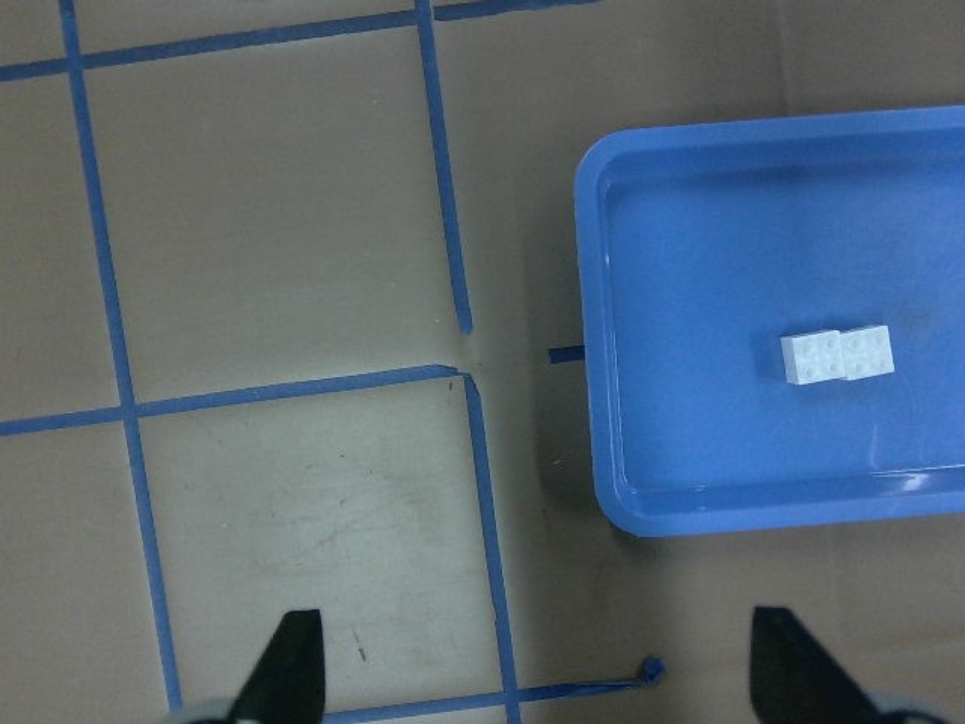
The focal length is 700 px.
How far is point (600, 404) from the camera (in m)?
0.455
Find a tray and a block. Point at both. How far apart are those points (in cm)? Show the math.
Tray: pixel (732, 237), depth ≈ 48.0 cm
Block: pixel (811, 355), depth ≈ 46.6 cm
Gap in the image plane ≈ 9.4 cm
Depth gap = 48.0 - 46.6 = 1.4 cm
Straight-line distance = √(gap in the image plane² + depth gap²) = √(9.4² + 1.4²) = 9.5 cm
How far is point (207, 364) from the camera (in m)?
0.488
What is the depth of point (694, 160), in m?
0.463
